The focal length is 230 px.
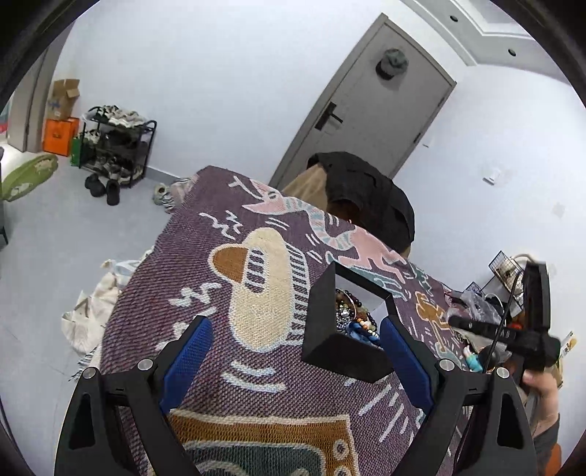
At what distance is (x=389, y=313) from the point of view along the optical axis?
281mm

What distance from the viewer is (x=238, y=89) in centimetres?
122.7

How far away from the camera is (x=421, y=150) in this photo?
1.49 meters

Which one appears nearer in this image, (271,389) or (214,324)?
(271,389)

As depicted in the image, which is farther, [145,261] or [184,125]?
[184,125]

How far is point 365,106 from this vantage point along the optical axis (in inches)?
53.93

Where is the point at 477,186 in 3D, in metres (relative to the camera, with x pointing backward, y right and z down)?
(-0.971, 1.091, -0.405)

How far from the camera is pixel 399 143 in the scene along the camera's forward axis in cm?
156.9

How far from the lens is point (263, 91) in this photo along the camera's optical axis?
1.26m

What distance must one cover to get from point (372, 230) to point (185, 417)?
795 millimetres

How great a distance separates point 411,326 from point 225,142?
5.377 feet

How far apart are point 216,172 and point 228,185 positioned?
3.9 cm

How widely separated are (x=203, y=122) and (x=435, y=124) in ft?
6.07

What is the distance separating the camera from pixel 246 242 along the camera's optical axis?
0.32 metres

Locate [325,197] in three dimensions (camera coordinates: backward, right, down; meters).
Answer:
(-0.683, 0.096, -0.179)

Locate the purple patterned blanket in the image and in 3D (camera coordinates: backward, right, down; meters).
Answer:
(256, 385), at (-0.172, -0.033, 0.114)

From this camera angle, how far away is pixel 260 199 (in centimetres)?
43.9

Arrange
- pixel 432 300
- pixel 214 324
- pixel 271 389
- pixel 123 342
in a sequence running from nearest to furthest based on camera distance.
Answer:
pixel 123 342, pixel 271 389, pixel 214 324, pixel 432 300

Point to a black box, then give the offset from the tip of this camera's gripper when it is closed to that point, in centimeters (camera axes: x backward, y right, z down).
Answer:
(344, 352), offset (-7.0, 4.8, 5.9)
